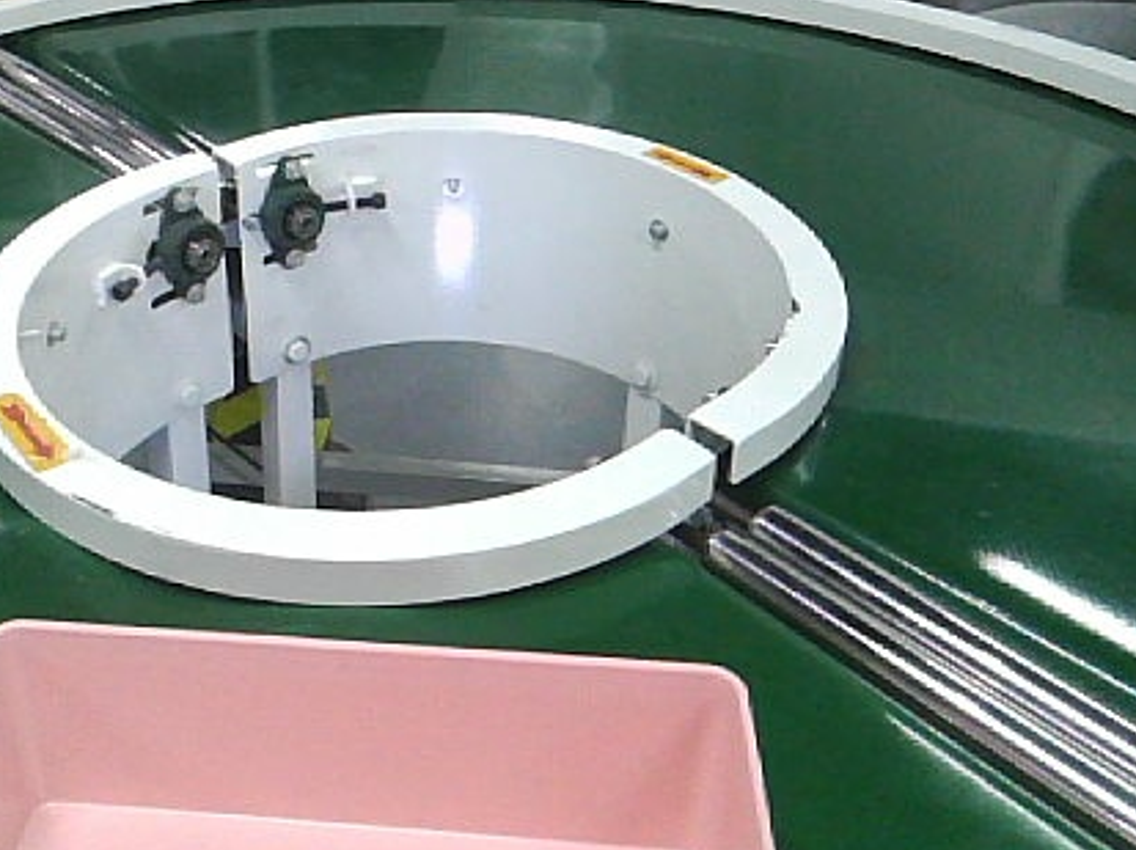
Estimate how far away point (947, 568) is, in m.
0.78
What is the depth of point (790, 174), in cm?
124.4
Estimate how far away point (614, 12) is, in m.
1.70
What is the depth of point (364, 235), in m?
1.27
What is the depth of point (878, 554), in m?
0.80
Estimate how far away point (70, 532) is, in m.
0.78
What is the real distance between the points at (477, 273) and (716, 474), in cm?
52.6
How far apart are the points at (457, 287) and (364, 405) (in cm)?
101.3
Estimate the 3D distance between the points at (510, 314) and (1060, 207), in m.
0.50
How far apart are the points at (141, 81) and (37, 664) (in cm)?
93.6
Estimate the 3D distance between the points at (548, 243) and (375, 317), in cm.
18.8
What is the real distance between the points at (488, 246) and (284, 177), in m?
0.21
